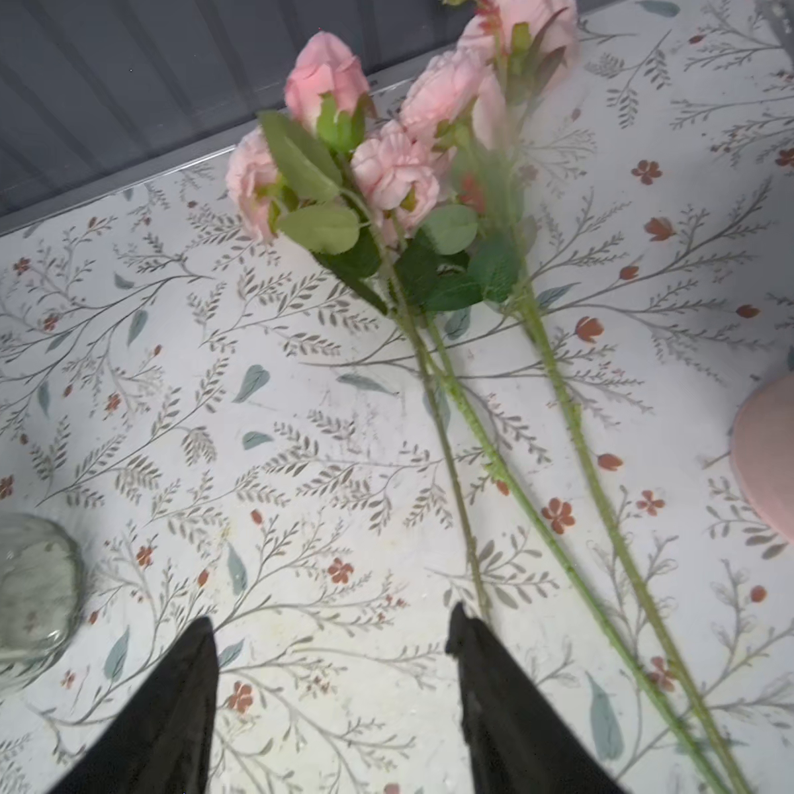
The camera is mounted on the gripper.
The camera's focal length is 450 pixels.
Want the stem at pixel x=530, y=315 closer to the image centre? Push it from which side, left or right?
=> right
Which way should the gripper drift, right or left, to bump into the stem at pixel x=530, y=315?
=> right
